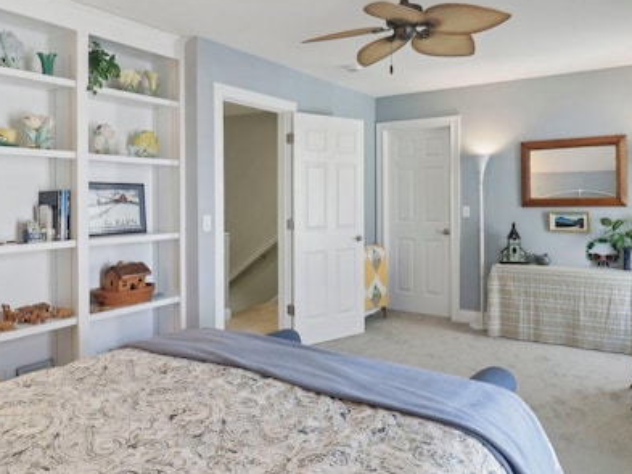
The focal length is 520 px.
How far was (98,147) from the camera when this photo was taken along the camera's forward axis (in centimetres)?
318

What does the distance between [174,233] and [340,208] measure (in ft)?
5.54

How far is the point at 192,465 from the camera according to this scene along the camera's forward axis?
1.27 m

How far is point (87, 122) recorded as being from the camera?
9.95ft

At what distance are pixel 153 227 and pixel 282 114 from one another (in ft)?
4.85

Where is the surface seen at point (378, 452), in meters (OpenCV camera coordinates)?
(0.15, 0.52, 1.30)

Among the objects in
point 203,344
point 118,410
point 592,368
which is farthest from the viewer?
point 592,368

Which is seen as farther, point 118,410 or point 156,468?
point 118,410

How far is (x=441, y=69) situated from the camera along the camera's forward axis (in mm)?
4425

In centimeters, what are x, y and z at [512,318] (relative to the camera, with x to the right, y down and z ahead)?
(175, 72, 466)

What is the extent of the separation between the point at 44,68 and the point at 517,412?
2.90 metres

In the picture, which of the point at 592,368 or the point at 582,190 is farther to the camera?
the point at 582,190

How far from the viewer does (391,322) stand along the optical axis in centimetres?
532

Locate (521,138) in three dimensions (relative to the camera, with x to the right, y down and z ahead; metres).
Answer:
(1.95, -0.94, 4.86)

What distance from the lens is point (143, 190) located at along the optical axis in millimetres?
3603

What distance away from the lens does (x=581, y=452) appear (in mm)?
2660

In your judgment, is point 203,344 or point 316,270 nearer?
point 203,344

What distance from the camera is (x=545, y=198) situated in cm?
475

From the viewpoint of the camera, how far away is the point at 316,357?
2.00m

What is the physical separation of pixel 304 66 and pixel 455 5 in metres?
2.26

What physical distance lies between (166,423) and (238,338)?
2.45 ft

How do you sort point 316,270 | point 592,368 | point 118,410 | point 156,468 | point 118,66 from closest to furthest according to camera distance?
point 156,468
point 118,410
point 118,66
point 592,368
point 316,270

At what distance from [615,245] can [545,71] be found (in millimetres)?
1617
